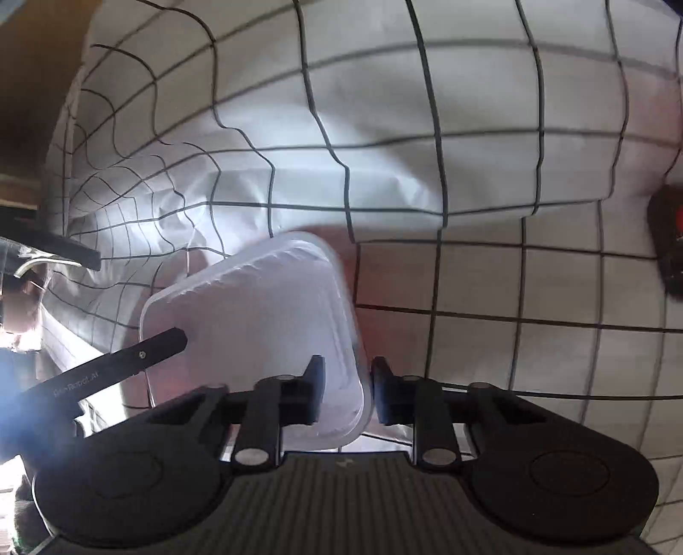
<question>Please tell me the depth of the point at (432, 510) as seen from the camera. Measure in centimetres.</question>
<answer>3.9 centimetres.</answer>
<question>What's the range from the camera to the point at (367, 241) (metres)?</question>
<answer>0.182 metres.</answer>
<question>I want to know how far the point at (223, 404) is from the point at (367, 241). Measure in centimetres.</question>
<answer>12.6 centimetres.</answer>
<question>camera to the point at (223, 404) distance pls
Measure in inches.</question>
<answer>3.1 inches.</answer>
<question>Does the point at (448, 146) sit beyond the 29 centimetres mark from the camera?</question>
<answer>No.</answer>
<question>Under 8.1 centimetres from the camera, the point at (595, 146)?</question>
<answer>No.</answer>
